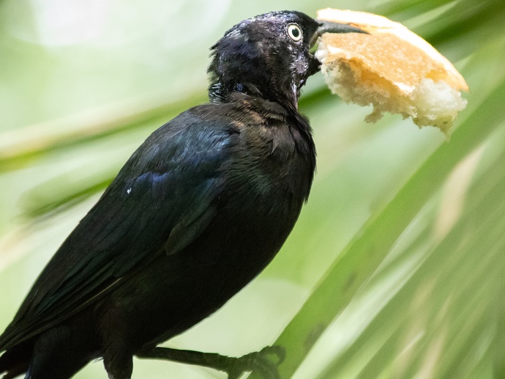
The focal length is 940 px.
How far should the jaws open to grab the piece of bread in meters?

0.034 m

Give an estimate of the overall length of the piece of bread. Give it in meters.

0.059 m

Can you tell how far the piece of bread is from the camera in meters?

0.323 m

